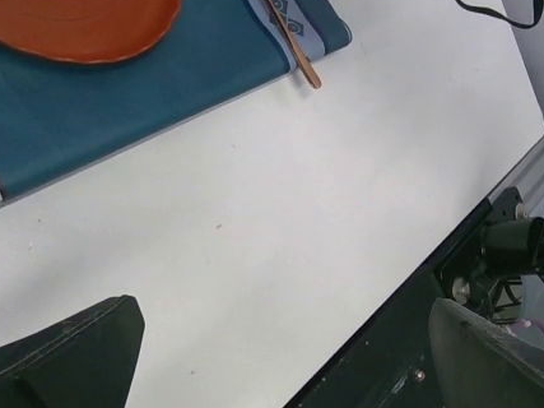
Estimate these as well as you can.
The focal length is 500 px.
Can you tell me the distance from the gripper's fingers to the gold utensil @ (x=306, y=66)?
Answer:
Around 12.0 in to the gold utensil @ (x=306, y=66).
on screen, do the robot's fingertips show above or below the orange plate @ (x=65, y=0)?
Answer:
In the frame, the robot's fingertips are below the orange plate @ (x=65, y=0).
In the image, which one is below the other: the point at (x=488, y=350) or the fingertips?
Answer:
In the image, the point at (x=488, y=350) is below the fingertips.
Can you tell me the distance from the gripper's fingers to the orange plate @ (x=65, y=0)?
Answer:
Around 10.6 in to the orange plate @ (x=65, y=0).
